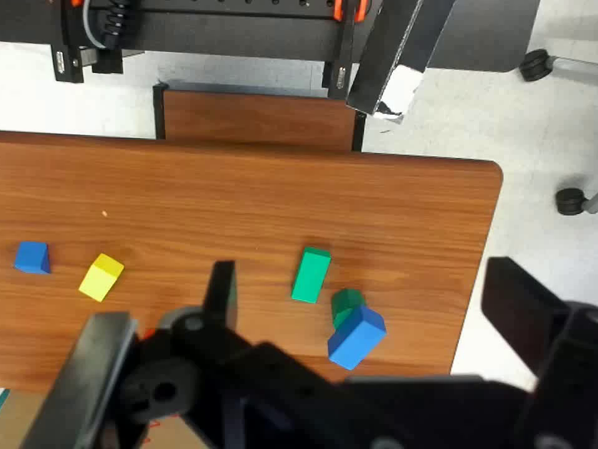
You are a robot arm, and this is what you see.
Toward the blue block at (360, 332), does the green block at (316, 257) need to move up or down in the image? down
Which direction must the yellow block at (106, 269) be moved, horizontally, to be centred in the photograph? right
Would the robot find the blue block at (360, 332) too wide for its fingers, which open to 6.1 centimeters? no
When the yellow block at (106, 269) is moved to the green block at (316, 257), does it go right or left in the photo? right
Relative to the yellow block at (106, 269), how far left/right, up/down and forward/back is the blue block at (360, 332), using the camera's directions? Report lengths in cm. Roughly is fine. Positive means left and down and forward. [-27, 6, -4]
